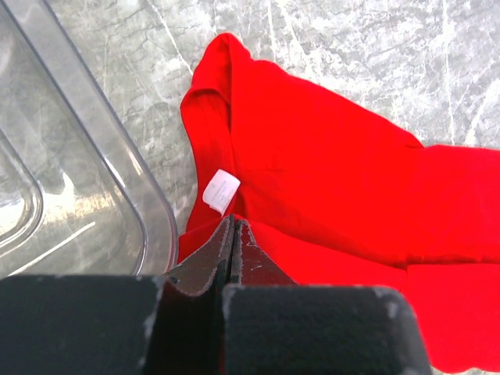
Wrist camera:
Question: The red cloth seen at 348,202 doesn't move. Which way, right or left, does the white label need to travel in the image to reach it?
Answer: right

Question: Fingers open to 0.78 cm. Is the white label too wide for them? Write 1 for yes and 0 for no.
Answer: 1

